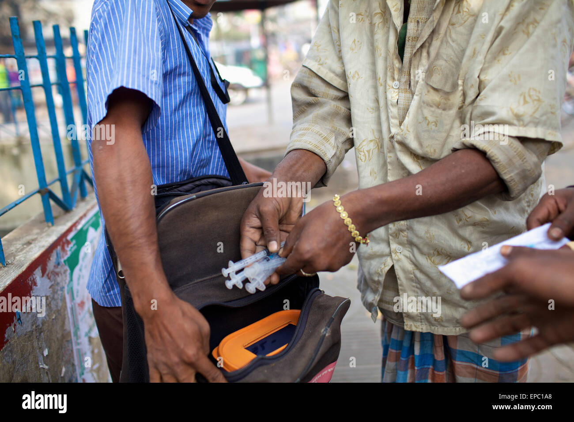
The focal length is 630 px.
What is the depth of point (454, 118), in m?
0.88
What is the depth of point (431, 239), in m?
0.93
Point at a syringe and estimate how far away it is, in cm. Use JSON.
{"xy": [245, 261], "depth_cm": 84.2}
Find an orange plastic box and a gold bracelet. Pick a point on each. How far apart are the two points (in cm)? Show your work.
Orange plastic box: at (258, 339), depth: about 80.8 cm
Gold bracelet: at (348, 221), depth: about 80.2 cm
Difference in the image plane: about 19.2 cm
Depth difference = 80.8 - 80.2 = 0.6 cm
Straight-line distance = sqrt(difference in the image plane^2 + depth difference^2) = sqrt(19.2^2 + 0.6^2) = 19.2 cm
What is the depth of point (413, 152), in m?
0.91
